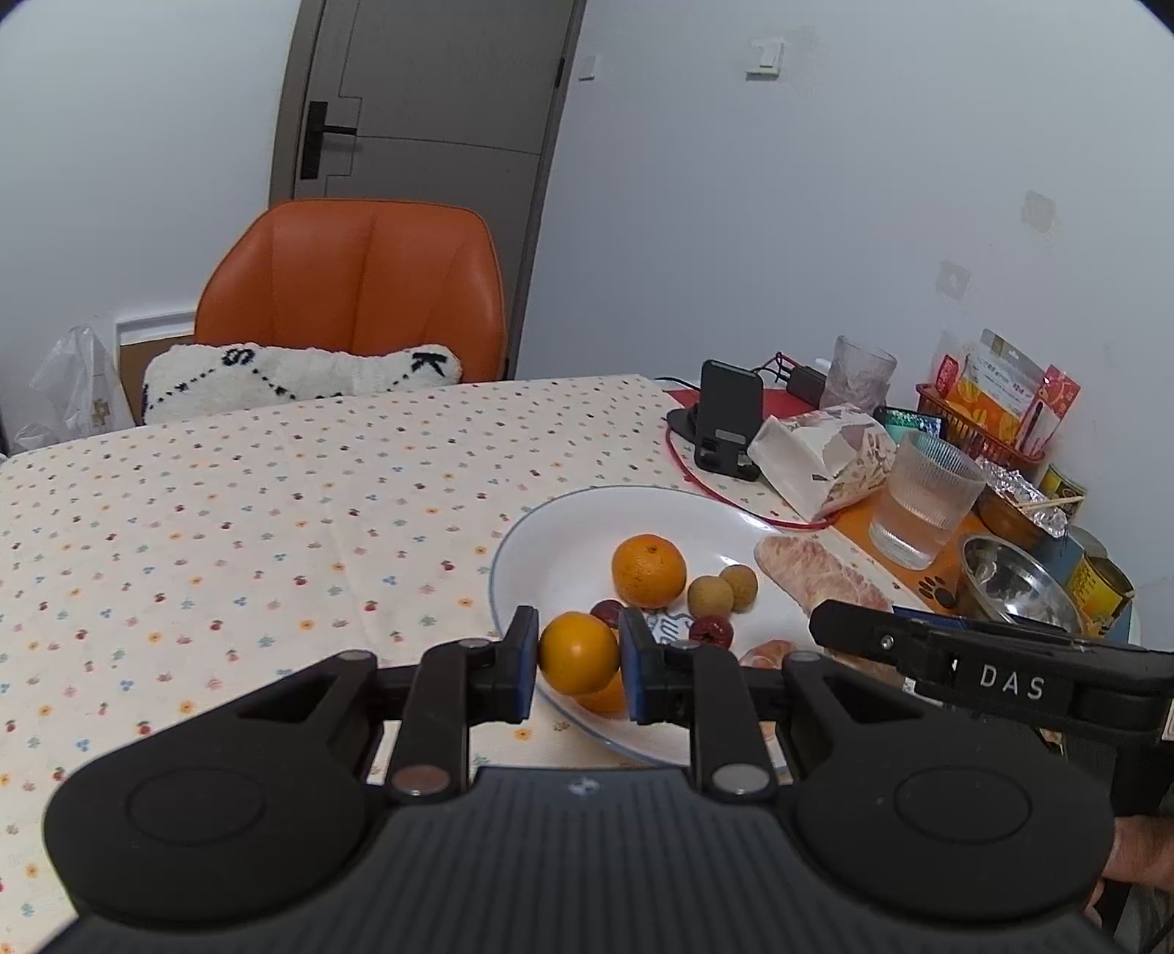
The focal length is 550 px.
In the picture, is moving to the black lever handle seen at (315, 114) from the centre a move away from or towards the left edge?
=> towards
Moving the black lever handle and the small orange seen at (650, 574) only sideways so that one eclipses the other as seen from the camera, which does the eclipsing, the small orange seen at (650, 574) or the black lever handle?
=> the small orange
A crop window is centered on the black lever handle. To re-center it on the small orange seen at (650, 574), which way should it slide, right or left?
=> right
Which side of the cream flower-dotted cloth seen at (177, 568) do I nudge, right or left, so it ends up closer to the middle of the image?
=> left
